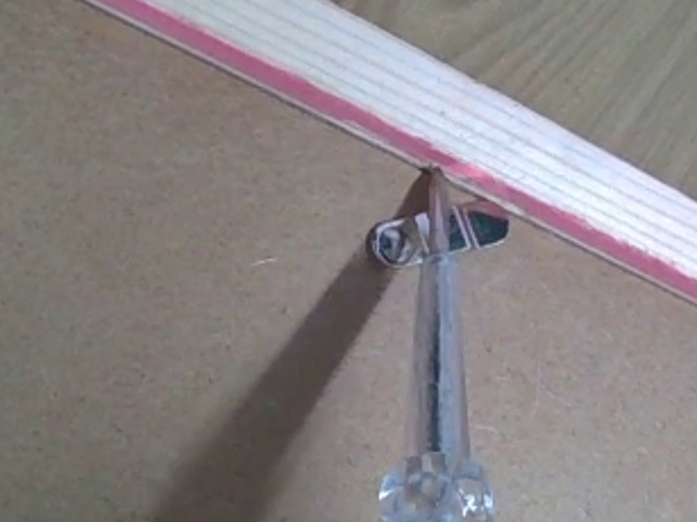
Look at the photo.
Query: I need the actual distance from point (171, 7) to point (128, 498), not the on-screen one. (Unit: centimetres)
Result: 7 centimeters
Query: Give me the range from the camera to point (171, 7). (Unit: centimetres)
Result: 14 centimeters
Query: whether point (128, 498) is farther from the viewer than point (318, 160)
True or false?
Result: False
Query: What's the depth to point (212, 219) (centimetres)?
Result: 14 centimeters
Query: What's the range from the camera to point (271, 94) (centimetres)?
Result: 15 centimeters
